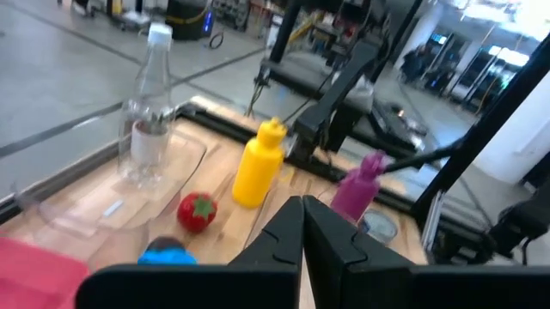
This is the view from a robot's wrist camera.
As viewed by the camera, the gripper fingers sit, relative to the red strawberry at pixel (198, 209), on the right.
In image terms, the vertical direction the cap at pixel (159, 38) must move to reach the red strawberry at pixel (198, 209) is down.
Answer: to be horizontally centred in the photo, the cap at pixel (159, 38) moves right.
